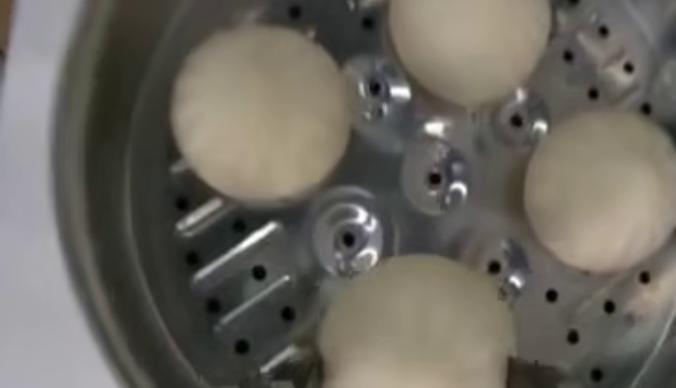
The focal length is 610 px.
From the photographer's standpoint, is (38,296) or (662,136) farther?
(38,296)

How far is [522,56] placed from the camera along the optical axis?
0.27 metres

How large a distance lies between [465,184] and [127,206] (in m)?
0.15

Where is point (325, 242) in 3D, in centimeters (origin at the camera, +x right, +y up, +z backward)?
(-0.5, -2.2, -27.8)

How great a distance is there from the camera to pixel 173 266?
0.903 feet

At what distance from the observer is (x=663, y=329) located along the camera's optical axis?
27.3 centimetres

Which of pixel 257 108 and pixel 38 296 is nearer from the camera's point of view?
pixel 257 108

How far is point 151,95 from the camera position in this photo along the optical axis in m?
0.28

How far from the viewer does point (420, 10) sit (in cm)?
26.7

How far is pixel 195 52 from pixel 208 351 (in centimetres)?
12.9

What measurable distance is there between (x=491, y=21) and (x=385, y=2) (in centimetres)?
6.3

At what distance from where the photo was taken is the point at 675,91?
0.29 metres

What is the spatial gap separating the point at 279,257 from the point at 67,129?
10.4 cm

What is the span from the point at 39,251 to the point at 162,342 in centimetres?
20.8

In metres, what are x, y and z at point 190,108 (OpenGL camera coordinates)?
(-0.059, 0.034, -0.254)

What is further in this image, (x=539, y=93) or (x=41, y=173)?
(x=41, y=173)

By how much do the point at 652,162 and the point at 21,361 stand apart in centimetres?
39.5

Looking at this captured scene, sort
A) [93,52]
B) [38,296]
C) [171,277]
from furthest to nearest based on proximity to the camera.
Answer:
[38,296] > [171,277] > [93,52]

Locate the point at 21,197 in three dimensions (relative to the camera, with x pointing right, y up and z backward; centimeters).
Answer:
(-21.0, -0.3, -42.3)

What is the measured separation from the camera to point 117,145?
25.8 centimetres

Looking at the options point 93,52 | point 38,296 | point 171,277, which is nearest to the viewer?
point 93,52

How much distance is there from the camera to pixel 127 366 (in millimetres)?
205

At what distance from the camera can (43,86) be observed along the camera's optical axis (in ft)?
1.43
